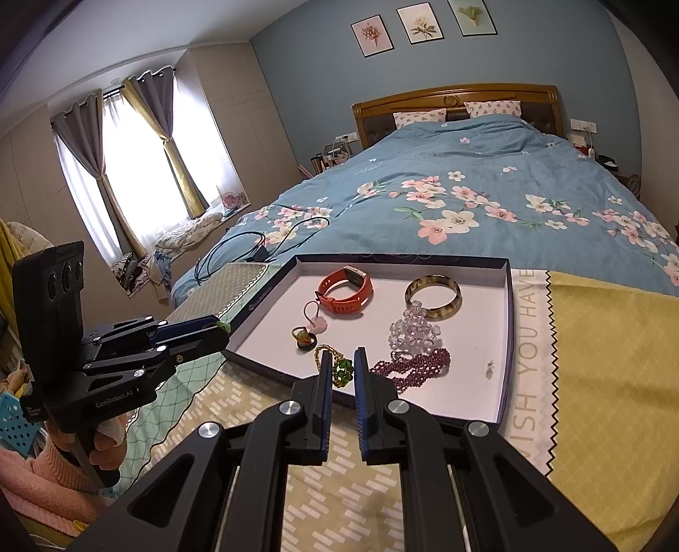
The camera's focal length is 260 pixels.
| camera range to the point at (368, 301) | 304 mm. |
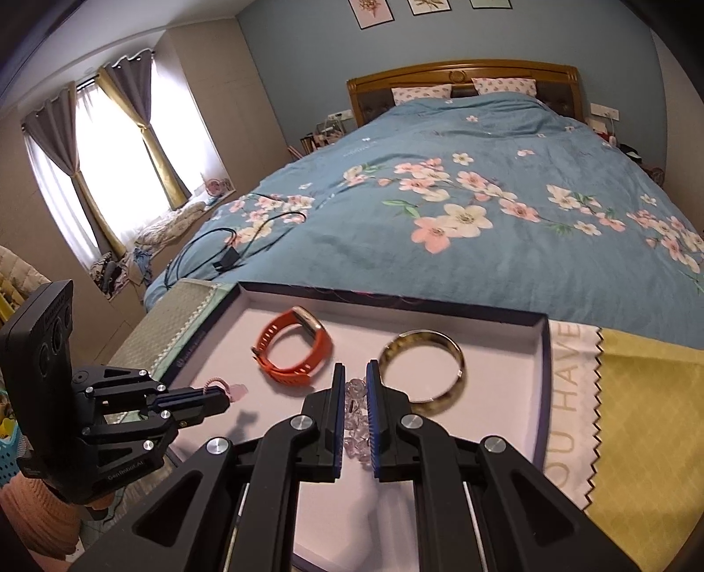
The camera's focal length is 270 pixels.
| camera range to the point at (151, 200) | 1795 mm. |
